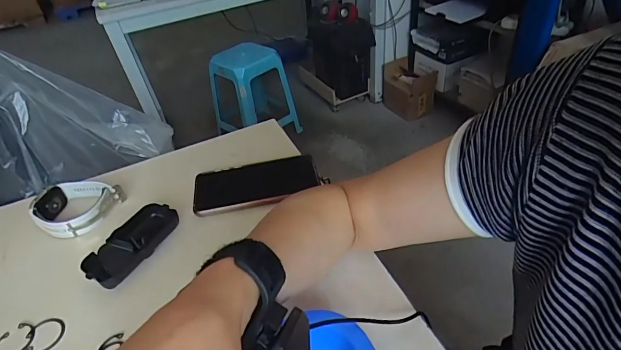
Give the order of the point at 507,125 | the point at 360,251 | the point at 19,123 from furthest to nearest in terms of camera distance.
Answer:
the point at 19,123
the point at 360,251
the point at 507,125

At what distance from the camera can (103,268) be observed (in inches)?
16.40

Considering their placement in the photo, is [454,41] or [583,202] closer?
[583,202]

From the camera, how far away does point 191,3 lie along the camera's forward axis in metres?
1.508

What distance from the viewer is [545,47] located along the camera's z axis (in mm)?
987

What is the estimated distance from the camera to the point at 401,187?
33.4 cm

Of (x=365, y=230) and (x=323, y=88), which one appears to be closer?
(x=365, y=230)

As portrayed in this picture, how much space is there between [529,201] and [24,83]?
24.13 inches

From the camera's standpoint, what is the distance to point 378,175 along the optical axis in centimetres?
35.7

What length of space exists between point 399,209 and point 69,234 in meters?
0.414

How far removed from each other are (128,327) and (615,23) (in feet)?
4.699

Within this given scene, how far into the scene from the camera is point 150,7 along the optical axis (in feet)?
4.894

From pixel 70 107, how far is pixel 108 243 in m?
0.240

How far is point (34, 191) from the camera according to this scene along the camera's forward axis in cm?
55.7

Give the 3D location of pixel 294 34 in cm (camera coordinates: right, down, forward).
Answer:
(-9.0, -76.6, 207.1)

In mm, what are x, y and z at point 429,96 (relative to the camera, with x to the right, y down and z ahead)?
(568, -374, 1810)

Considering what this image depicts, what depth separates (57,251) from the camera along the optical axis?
1.569 ft

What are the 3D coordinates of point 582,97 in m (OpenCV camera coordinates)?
(0.151, -0.043, 0.212)

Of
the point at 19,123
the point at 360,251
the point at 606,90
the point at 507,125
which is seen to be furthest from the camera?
the point at 19,123

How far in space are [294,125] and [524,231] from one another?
1707 millimetres

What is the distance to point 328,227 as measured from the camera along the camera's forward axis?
1.097ft

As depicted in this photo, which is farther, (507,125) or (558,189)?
(507,125)

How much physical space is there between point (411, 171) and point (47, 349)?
0.387 metres
